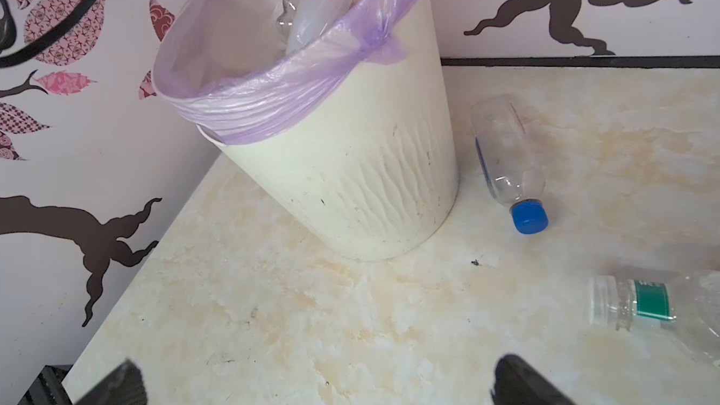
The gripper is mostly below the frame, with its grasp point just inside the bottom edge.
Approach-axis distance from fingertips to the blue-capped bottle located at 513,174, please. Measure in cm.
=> 27.7 cm
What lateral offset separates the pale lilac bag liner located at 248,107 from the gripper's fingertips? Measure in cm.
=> 4.5 cm to the left
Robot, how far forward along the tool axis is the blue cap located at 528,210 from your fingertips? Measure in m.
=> 0.247 m
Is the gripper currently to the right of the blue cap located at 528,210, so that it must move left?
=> nope
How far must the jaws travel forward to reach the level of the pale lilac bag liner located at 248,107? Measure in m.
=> 0.180 m
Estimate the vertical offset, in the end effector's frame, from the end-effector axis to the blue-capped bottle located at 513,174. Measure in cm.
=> 8.9 cm down
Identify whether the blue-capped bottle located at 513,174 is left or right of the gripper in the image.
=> right
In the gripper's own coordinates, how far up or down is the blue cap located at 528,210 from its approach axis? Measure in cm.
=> 11.1 cm down
